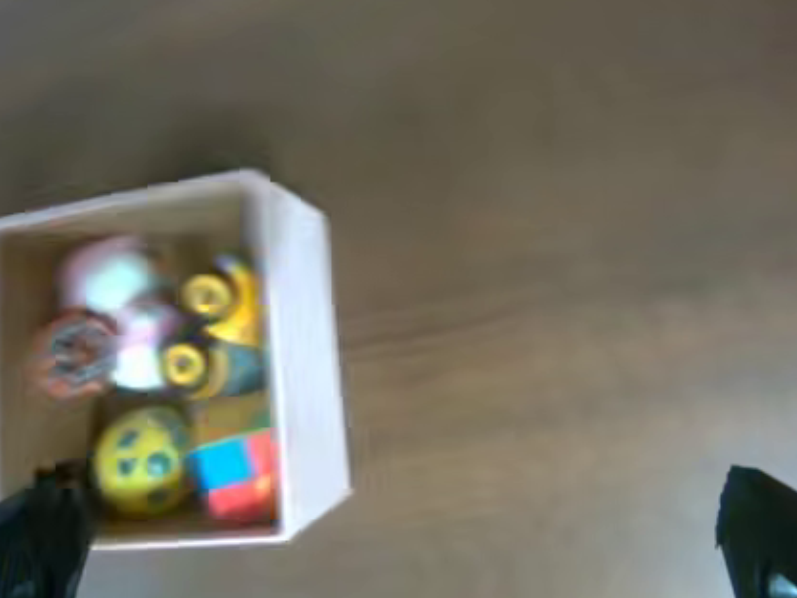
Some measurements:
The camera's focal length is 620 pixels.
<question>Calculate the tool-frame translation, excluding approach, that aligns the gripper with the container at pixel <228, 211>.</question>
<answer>10cm left, 5cm down.</answer>
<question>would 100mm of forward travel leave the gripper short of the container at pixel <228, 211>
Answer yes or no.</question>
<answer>Yes.</answer>
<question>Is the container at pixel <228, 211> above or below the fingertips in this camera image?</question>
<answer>Above.</answer>
